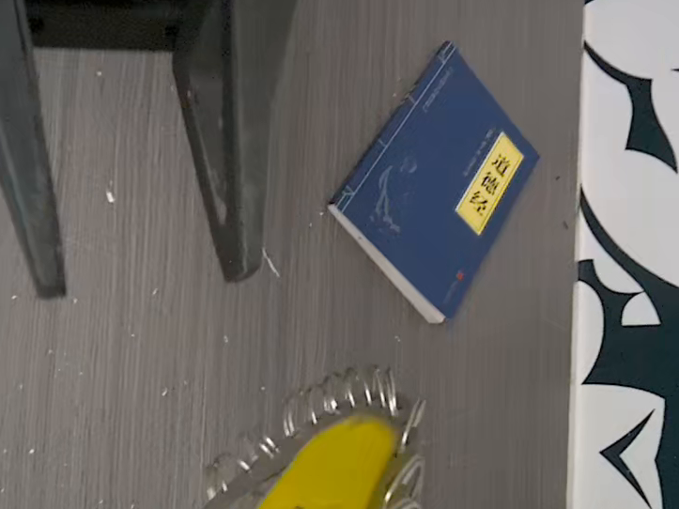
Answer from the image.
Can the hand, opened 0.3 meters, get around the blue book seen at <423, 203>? Yep.
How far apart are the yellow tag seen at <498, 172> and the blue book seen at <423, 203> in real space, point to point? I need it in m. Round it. 0.09
